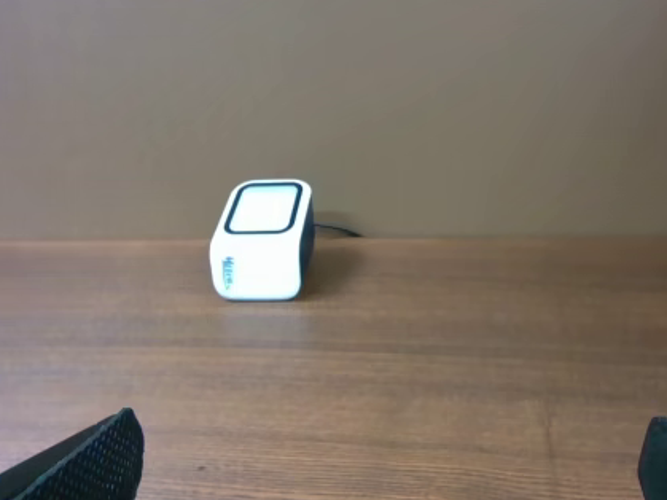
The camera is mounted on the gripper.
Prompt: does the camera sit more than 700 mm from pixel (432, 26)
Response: Nope.

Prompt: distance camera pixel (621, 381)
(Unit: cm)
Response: ~36.1 cm.

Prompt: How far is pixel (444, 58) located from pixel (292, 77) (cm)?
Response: ~17.0 cm.

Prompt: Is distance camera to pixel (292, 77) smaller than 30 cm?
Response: Nope.

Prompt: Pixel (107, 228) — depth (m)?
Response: ~0.715 m.

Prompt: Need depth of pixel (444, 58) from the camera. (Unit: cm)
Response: ~54.2 cm.

